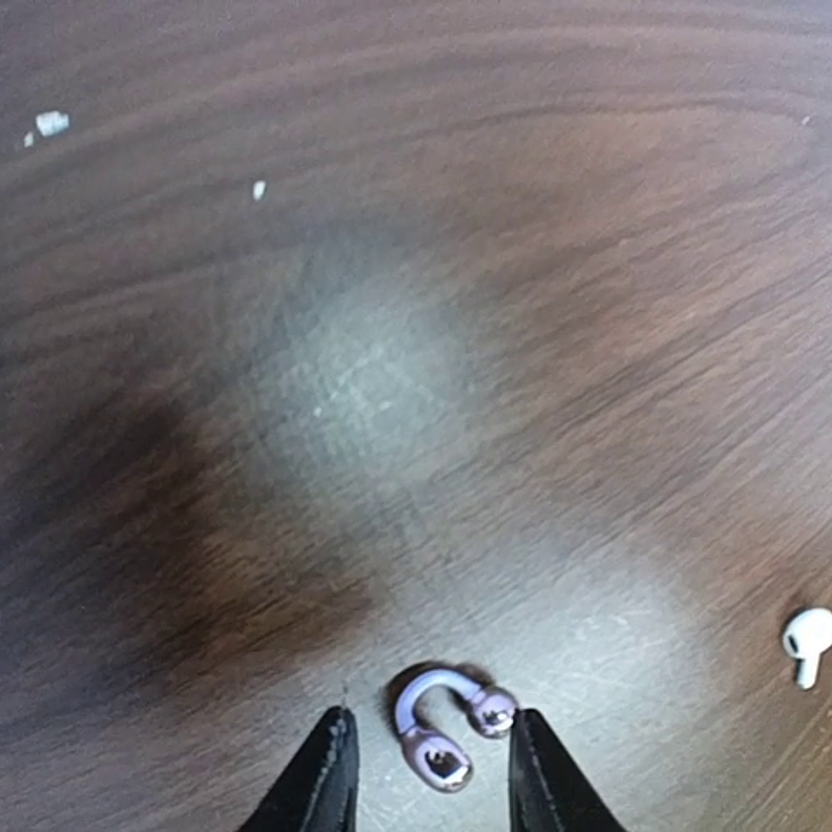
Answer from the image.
Query: Compared with the jaws, is the white earbud @ [812, 631] on the left or the right?
Result: Right
Query: How far does the camera sit from the white earbud @ [812, 631]? Give it in cm.
Result: 15.5cm
